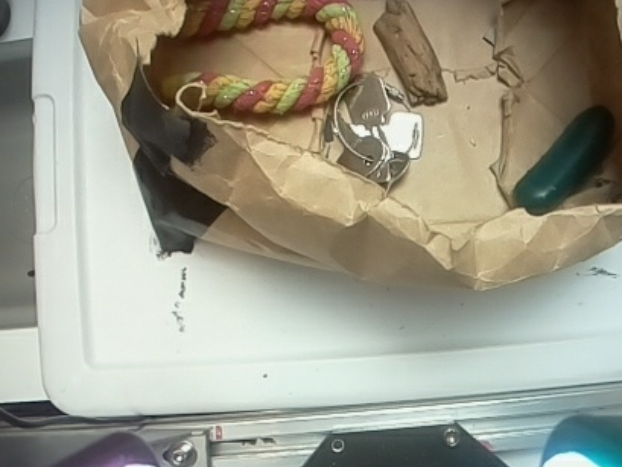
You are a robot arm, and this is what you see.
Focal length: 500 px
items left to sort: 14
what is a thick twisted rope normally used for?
it's normally used for tying or pulling things.
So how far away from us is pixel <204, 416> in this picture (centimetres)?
~27.7 centimetres
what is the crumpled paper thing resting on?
a white plastic surface
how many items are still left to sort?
14 items
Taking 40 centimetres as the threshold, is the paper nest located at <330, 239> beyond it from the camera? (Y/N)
N
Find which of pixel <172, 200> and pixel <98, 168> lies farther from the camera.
Pixel <98, 168>
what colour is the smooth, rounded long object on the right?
it's dark green.
